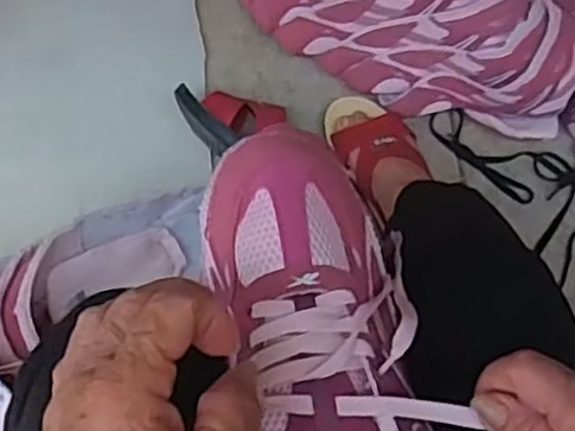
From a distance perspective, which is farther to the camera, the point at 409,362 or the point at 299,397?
the point at 409,362

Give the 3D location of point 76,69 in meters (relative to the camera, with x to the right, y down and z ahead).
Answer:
(-0.245, -0.171, 0.898)

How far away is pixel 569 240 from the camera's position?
831 mm

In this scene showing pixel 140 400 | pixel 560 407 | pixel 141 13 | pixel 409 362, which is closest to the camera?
pixel 140 400

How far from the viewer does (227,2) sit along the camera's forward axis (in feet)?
3.052

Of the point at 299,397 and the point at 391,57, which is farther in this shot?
the point at 391,57

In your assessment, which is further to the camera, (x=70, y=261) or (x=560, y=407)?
(x=70, y=261)

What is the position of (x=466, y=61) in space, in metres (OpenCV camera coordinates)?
(0.188, -0.161, 0.774)

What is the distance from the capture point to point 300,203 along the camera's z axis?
1.246ft

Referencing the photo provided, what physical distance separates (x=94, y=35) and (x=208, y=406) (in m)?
0.704

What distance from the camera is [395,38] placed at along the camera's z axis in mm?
805

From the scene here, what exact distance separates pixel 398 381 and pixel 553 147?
1.880 feet

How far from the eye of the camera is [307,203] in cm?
38.4

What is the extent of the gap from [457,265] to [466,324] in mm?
60

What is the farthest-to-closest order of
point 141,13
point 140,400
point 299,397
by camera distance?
point 141,13, point 299,397, point 140,400

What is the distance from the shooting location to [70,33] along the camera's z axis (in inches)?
35.11

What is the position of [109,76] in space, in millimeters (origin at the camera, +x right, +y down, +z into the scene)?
(-208, -164, 904)

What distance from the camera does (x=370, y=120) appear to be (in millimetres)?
852

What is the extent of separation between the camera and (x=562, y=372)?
30.6 cm

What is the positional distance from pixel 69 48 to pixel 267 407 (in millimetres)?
658

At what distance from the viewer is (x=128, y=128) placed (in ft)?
2.979

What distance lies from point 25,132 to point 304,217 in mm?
605

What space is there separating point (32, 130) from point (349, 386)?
65.1 centimetres
